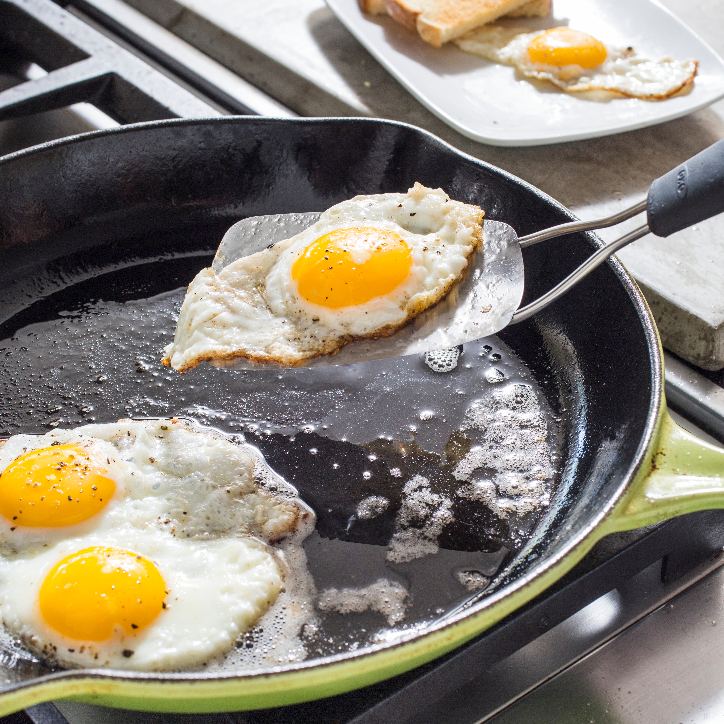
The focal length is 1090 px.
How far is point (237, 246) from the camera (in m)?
0.40
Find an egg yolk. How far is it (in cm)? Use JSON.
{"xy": [101, 593], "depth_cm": 30.5}
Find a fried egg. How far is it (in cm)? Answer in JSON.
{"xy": [329, 281], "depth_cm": 37.0}
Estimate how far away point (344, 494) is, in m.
0.35
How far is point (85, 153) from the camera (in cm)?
42.7
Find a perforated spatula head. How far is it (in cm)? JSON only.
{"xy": [431, 326], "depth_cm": 37.0}
